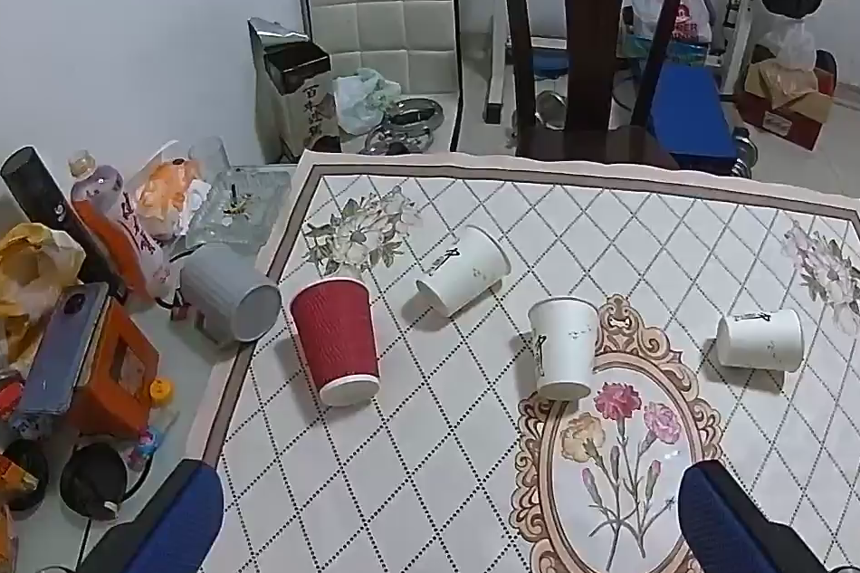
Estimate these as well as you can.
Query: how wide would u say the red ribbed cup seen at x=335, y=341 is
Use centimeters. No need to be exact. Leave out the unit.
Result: 8
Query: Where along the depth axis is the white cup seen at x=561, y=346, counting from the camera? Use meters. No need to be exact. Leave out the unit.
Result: 0.52
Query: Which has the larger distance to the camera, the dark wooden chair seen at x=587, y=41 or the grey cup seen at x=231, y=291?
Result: dark wooden chair
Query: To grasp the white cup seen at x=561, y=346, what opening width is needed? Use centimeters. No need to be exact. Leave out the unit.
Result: 6
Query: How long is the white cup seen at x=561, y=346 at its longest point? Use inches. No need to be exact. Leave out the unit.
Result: 4
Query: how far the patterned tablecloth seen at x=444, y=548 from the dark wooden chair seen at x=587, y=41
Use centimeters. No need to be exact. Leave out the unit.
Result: 114
